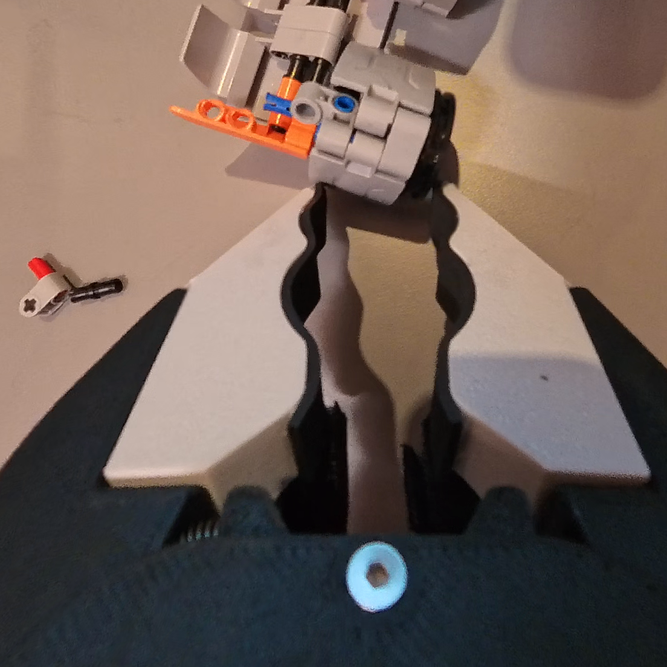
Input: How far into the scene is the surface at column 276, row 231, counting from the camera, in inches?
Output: 4 inches
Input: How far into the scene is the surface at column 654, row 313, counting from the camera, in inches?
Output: 5 inches
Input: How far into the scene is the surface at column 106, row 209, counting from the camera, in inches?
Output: 7 inches
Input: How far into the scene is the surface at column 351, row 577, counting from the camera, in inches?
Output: 2 inches
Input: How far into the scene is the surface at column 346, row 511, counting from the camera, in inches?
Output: 6 inches
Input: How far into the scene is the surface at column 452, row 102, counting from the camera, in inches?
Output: 5 inches
